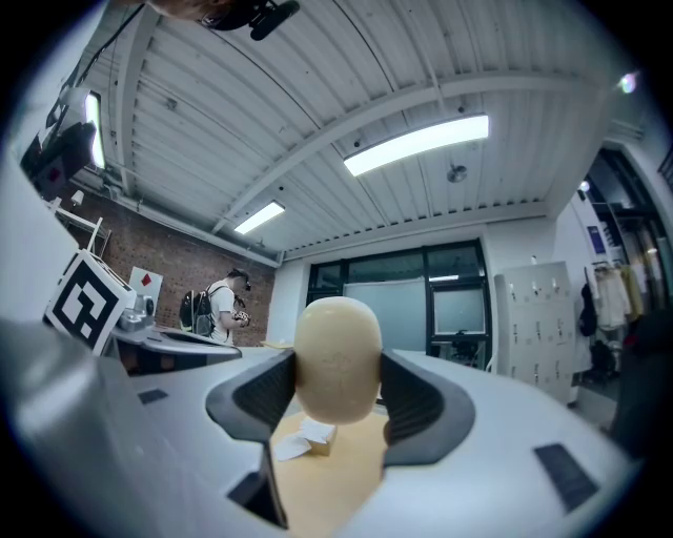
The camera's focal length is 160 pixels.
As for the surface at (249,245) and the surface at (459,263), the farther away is the surface at (249,245).
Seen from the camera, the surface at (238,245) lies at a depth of 3.05 meters.
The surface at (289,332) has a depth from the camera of 3.28 meters.
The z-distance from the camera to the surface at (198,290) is 2.53 meters.
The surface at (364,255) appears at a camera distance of 3.21 meters.
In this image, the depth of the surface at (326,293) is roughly 3.39 meters.
